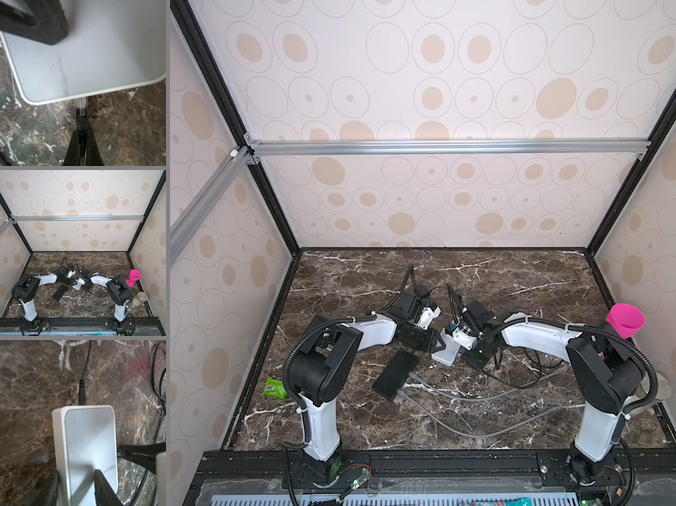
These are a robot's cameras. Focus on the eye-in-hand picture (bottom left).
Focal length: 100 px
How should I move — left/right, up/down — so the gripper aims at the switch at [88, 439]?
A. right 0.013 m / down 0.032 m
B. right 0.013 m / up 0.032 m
B. right 0.013 m / up 0.032 m
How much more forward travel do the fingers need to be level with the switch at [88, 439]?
0.013 m
